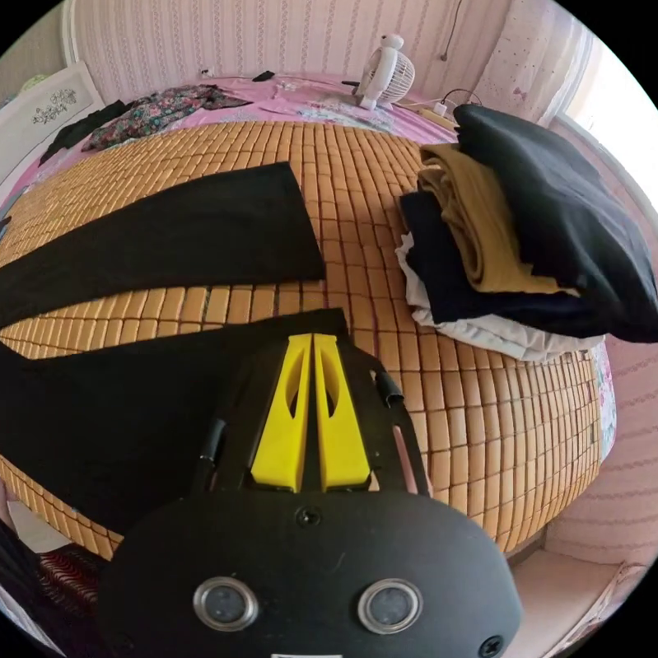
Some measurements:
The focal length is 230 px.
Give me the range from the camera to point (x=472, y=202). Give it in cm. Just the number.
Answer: 14.6
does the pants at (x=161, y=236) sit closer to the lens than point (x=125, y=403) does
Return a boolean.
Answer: false
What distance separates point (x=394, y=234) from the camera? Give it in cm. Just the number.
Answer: 27.4
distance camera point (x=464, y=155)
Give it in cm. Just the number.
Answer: 16.8
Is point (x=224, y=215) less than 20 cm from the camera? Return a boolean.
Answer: false
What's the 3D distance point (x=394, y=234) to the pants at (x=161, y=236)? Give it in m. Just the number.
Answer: 0.284
